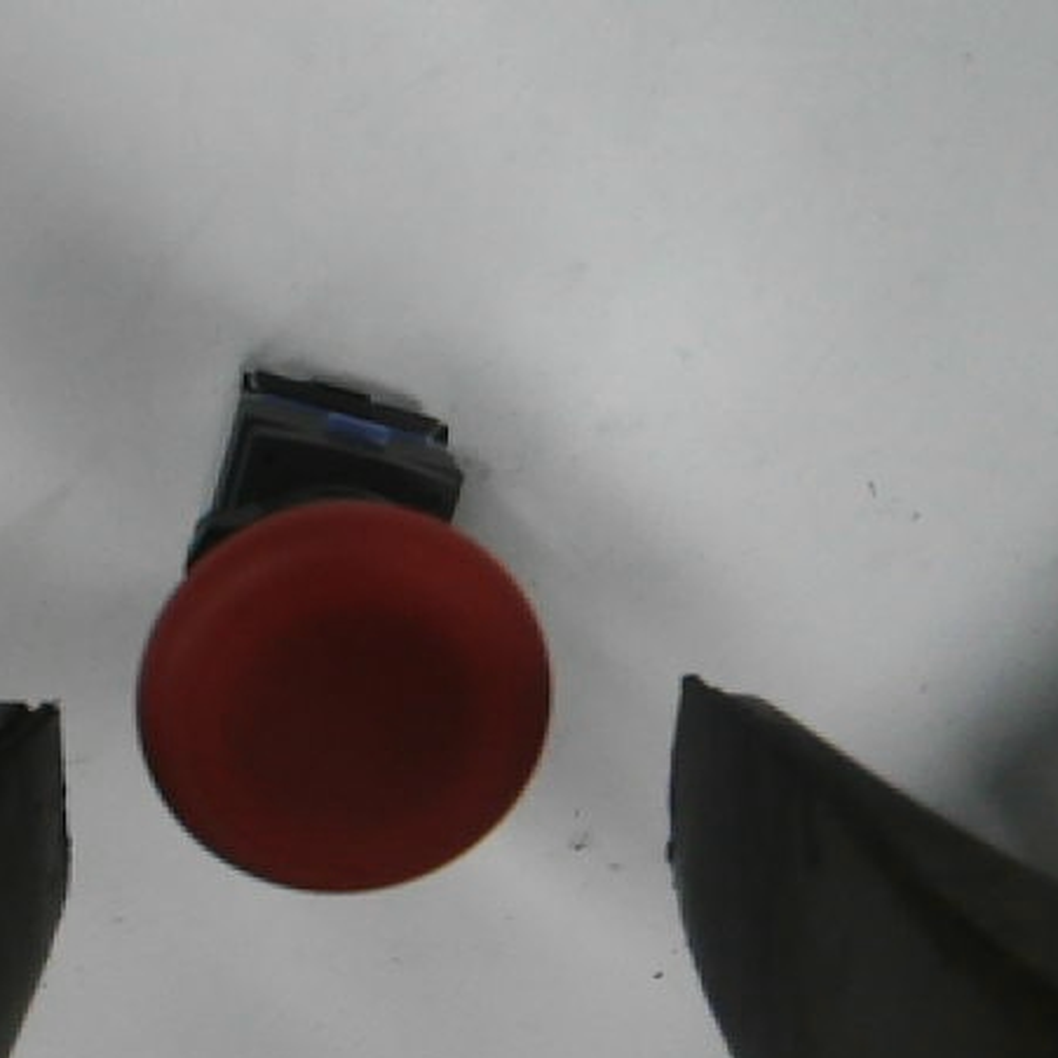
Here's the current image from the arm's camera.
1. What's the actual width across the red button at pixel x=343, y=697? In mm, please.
38
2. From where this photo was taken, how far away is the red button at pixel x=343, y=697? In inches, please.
4.1
